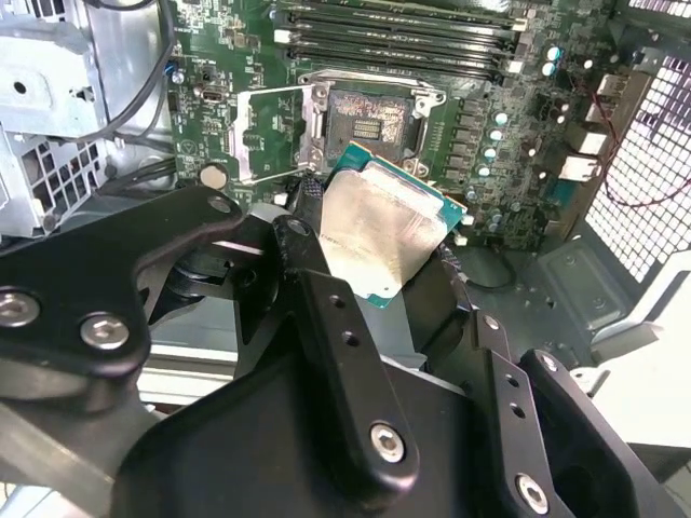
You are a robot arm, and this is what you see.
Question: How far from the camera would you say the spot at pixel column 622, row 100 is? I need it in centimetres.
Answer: about 27.6 cm

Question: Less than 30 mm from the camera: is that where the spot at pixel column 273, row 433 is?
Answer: no

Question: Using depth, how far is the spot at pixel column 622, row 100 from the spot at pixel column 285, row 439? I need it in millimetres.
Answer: about 313 mm

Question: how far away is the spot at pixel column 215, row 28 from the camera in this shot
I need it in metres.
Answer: about 0.275 m

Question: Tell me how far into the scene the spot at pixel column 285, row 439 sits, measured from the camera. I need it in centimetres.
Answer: about 6.3 cm

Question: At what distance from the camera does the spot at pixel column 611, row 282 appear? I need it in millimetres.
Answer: about 267 mm

